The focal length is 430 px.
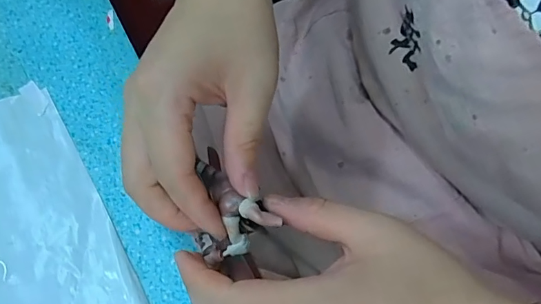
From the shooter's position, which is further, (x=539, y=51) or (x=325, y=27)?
(x=325, y=27)

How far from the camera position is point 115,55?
28.2 centimetres

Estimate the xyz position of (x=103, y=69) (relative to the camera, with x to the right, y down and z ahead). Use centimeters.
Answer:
(-11.2, -5.6, 27.6)

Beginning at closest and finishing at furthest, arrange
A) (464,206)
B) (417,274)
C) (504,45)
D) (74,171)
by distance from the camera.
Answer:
1. (417,274)
2. (504,45)
3. (74,171)
4. (464,206)

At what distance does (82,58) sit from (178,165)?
0.463 feet

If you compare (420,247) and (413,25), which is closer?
(420,247)

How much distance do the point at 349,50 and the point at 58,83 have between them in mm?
229

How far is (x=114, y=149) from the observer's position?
25.8 centimetres

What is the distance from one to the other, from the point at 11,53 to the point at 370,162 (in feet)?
0.883

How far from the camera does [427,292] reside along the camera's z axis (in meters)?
0.191

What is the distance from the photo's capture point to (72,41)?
278 mm

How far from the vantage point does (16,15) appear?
0.897 ft

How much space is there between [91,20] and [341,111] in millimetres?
197

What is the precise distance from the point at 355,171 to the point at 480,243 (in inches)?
3.75

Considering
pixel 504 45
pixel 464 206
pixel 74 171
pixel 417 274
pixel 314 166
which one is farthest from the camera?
pixel 314 166

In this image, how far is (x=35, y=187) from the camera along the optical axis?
23.6 centimetres

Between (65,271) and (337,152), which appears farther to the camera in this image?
(337,152)

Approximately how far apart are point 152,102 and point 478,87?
0.515 ft

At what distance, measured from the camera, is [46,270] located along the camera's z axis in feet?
0.724

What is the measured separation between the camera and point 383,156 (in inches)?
13.49

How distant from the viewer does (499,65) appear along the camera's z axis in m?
0.223

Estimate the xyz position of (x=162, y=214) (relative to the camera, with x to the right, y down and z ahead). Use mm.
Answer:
(-54, 31, 207)

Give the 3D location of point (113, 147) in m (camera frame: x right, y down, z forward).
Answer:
(-0.099, -0.003, 0.258)
